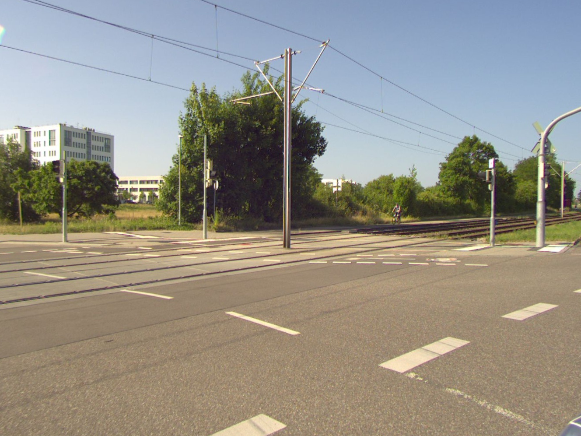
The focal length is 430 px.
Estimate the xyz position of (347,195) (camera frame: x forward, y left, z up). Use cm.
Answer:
(4043, -504, 197)

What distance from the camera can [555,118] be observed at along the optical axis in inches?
707

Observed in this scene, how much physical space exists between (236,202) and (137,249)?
1386 centimetres

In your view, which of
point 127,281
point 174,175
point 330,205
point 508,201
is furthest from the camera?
point 508,201

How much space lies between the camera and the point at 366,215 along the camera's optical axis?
132ft

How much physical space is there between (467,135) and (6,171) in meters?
70.2

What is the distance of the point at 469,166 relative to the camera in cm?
6122

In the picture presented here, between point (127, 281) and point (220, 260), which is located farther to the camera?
point (220, 260)

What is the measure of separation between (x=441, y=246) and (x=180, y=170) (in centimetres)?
1500

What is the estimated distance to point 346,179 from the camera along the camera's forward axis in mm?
45730

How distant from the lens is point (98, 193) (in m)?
40.8

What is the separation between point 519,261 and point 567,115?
8.25 m

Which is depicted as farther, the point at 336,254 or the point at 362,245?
the point at 362,245

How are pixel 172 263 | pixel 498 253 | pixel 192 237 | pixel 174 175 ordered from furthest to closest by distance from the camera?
pixel 174 175, pixel 192 237, pixel 498 253, pixel 172 263

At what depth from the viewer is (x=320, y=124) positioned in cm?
3209

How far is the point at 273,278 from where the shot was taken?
9.36 m

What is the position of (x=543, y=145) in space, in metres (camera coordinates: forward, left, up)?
(18.37, -9.79, 2.76)

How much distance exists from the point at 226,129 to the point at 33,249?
16.5m

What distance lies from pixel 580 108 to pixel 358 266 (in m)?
12.0

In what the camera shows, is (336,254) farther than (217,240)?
No

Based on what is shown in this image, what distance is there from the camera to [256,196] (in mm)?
30152

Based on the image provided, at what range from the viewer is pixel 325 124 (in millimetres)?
31662

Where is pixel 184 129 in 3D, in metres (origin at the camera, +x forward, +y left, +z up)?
(26.91, 6.72, 5.41)
